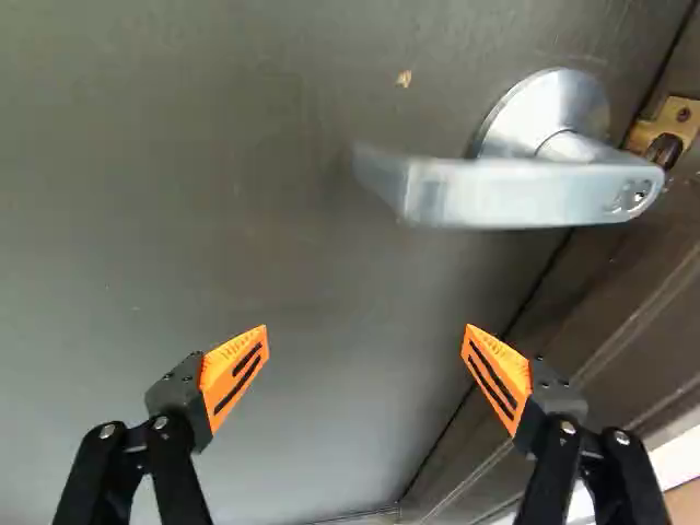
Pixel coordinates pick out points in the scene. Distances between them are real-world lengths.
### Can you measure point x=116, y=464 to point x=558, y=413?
7 inches

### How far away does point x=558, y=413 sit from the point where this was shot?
4 inches

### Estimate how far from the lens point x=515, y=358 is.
6 inches

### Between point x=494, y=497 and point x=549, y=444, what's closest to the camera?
point x=549, y=444

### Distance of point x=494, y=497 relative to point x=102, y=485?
16 inches

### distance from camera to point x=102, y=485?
3 inches

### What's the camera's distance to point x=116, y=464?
4 inches

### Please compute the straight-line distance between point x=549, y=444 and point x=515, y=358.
2 inches

